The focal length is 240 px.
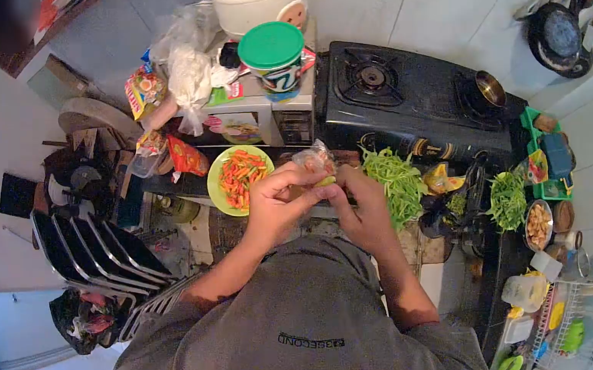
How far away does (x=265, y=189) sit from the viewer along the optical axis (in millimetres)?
290

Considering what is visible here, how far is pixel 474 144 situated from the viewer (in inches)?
23.94

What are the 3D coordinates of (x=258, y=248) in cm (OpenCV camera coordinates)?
(-5.2, 8.7, 31.0)

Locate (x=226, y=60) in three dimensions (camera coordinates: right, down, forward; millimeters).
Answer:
(-164, -283, 467)

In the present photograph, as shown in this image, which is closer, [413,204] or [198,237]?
[413,204]

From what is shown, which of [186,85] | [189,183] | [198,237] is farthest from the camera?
[198,237]

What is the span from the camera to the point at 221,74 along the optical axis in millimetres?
480

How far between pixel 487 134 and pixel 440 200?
0.960 feet

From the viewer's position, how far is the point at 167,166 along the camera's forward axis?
78.9cm

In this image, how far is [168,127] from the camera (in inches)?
28.91

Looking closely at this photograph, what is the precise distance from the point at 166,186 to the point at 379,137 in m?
1.253

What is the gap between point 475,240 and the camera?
1.109 meters

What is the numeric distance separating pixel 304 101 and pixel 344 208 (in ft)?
0.978

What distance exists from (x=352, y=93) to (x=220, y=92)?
0.391m

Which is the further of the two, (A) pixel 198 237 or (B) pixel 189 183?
(A) pixel 198 237

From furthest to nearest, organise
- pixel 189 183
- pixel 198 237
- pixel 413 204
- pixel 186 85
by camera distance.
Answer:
pixel 198 237 → pixel 189 183 → pixel 413 204 → pixel 186 85

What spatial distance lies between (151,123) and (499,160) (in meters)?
1.112

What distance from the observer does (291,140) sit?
26.14 inches

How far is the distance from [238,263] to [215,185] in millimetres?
431

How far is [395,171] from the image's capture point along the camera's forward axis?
0.588 metres

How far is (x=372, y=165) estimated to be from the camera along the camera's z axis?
608 mm

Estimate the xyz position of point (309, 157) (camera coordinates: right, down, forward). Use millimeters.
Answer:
(39, -83, 697)
